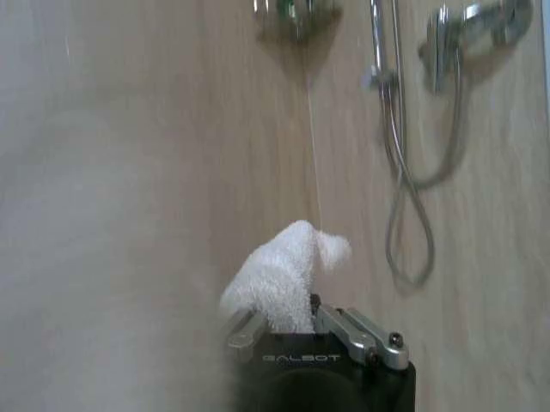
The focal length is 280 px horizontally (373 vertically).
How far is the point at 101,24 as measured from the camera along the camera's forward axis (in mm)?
757

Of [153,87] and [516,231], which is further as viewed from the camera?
[153,87]

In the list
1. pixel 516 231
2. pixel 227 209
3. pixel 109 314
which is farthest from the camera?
pixel 227 209

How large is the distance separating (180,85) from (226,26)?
0.24 metres

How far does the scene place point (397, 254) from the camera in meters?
0.84

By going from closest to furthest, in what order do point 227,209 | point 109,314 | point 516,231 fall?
point 516,231, point 109,314, point 227,209

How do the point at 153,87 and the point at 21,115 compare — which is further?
the point at 153,87

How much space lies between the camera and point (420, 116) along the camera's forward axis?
750 mm

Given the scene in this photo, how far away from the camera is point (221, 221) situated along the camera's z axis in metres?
0.92

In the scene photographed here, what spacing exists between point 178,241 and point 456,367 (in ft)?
2.66

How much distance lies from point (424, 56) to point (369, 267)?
489 millimetres

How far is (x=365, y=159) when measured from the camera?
2.967ft

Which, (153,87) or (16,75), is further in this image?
(153,87)

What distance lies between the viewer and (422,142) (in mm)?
752

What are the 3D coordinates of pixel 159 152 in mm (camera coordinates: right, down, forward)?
(-352, -132, 829)

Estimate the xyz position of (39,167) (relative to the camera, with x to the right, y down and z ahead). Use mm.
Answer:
(-579, -80, 674)

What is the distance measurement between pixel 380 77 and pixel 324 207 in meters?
0.42

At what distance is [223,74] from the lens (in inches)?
37.17

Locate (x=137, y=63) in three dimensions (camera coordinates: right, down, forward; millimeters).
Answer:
(-405, -322, 804)

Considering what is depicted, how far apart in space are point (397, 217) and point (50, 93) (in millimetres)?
953

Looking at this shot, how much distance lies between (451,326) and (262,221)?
610 mm

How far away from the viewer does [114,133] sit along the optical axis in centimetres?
76.9

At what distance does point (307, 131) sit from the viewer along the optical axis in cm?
111.3
